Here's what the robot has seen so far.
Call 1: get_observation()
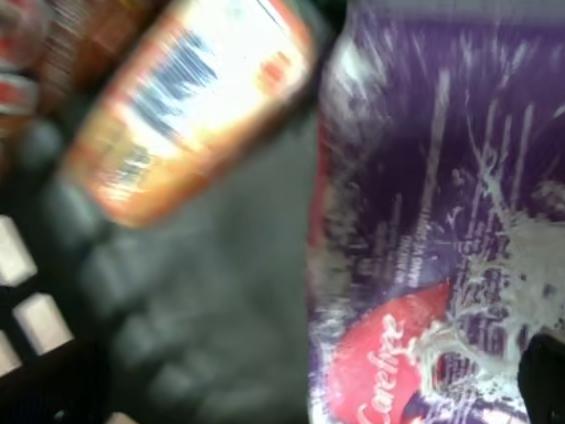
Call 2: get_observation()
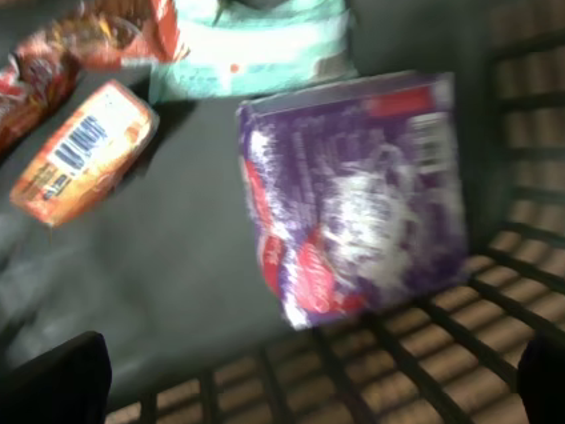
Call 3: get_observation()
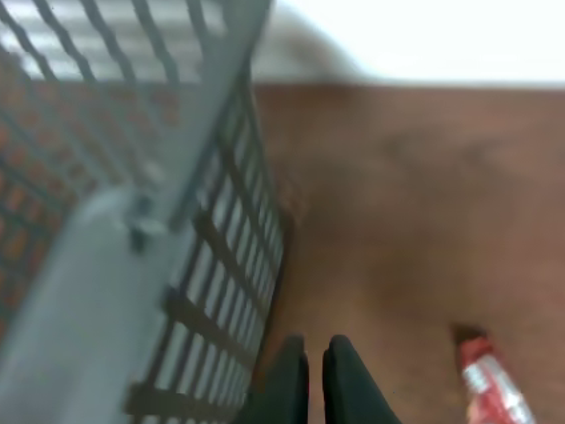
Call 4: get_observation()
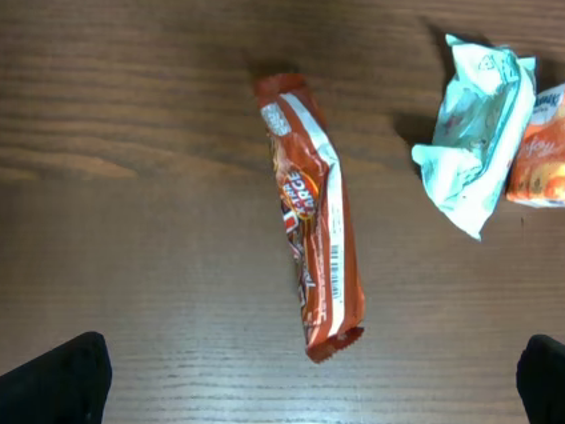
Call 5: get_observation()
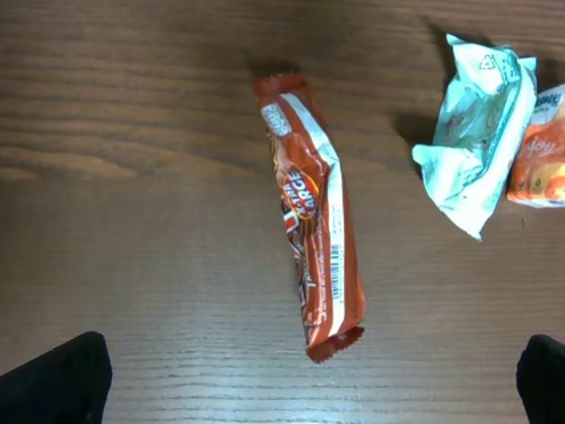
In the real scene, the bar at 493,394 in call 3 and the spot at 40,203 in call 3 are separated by 42.7 centimetres, point to point.
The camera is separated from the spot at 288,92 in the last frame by 25.5 centimetres.
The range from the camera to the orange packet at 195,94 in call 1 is 10.5 centimetres.
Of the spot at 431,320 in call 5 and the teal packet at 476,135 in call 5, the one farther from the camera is the spot at 431,320 in call 5.
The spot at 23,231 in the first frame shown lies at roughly 17.7 centimetres from the camera.
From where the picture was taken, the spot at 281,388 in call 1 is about 19.6 centimetres away.
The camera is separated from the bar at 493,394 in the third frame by 30.1 centimetres.
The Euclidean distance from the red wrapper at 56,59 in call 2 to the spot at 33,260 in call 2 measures 11.9 centimetres.
